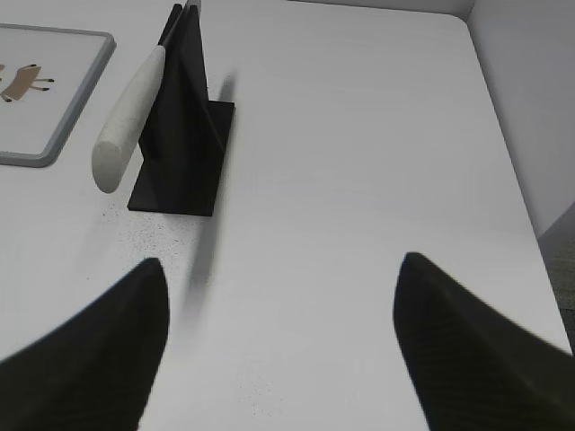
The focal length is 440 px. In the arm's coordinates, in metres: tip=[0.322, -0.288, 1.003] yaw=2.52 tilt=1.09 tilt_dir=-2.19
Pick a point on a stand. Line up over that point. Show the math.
Stand: pixel (184, 135)
Where the gripper would land: below the picture
Error right in the picture: about -0.086 m
Error up in the picture: about 0.234 m
Picture right, in the arm's axes = (cos(yaw), sin(yaw)) = (cos(2.52), sin(2.52)) = (-0.813, 0.582)
Picture up, in the arm's axes = (-sin(yaw), cos(yaw)) = (-0.582, -0.813)
Move = error right * picture right + error up * picture up = -0.086 * (-0.813, 0.582) + 0.234 * (-0.582, -0.813) = (-0.066, -0.240) m
Target = tip + move = (0.322, -0.288) + (-0.066, -0.240) = (0.256, -0.528) m
Distance to move = sqrt((-0.066)^2 + (-0.240)^2) = 0.249 m
Already lined up (within 0.02 m)? 0.249 >= 0.02, so no
